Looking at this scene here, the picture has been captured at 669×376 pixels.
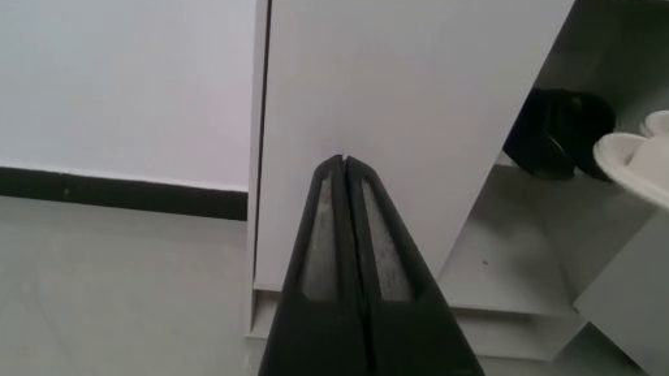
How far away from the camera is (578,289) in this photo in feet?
1.983

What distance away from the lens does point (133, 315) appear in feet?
1.981

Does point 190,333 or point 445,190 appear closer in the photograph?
point 445,190

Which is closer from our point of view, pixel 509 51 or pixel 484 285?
pixel 509 51

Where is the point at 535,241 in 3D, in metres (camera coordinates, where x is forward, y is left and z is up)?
(0.681, -0.310, -0.083)

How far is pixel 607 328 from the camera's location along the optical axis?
55.5 centimetres

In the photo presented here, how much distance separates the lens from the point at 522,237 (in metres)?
0.681

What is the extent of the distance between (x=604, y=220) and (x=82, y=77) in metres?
0.742

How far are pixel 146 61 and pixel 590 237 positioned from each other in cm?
65.6

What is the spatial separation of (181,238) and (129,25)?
1.134 ft

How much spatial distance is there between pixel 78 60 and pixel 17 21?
0.085 meters

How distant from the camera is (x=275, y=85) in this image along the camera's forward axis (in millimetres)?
338

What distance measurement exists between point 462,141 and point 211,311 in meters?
0.446

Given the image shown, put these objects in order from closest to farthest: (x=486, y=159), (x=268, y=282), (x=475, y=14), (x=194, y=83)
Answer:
(x=475, y=14)
(x=486, y=159)
(x=268, y=282)
(x=194, y=83)

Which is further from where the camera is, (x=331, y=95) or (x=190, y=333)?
(x=190, y=333)

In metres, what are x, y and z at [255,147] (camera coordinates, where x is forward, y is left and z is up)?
(0.372, 0.070, 0.035)

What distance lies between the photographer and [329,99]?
352 millimetres

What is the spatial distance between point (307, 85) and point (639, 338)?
1.639 ft

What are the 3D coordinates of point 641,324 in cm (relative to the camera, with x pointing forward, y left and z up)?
(52.2, -35.9, -16.1)

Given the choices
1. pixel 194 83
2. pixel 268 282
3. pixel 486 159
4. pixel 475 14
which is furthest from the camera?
pixel 194 83

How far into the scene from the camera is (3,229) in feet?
2.216

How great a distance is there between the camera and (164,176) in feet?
2.340

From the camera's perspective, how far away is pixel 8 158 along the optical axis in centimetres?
68.1
